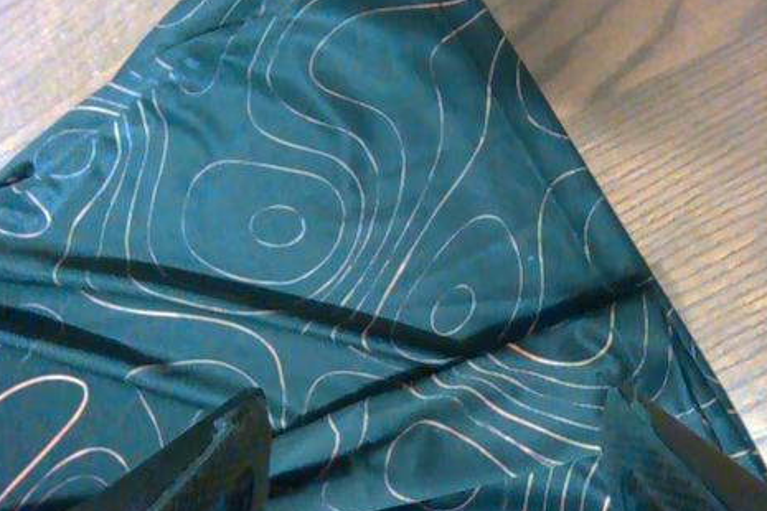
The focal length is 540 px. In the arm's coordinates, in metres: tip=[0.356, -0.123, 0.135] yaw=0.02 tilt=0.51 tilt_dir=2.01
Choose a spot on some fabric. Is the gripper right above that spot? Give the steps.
Fabric: pixel (302, 221)
Going straight down, the gripper lands at: (506, 325)
Offset right in the picture ≈ -0.097 m
Offset up in the picture ≈ 0.046 m
Picture right, in the arm's axes = (cos(yaw), sin(yaw)) = (cos(0.02), sin(0.02)) = (1.000, 0.020)
Picture up, in the arm's axes = (-sin(yaw), cos(yaw)) = (-0.020, 1.000)
Move = offset right · picture right + offset up · picture up = -0.097 · (1.000, 0.020) + 0.046 · (-0.020, 1.000) = (-0.098, 0.044) m
Goal = tip + move = (0.356, -0.123) + (-0.098, 0.044) = (0.258, -0.079) m
Length of the move = √((-0.098)² + 0.044²) = 0.107 m
Lined up (within 0.02 m)? 0.107 ≥ 0.02, so no
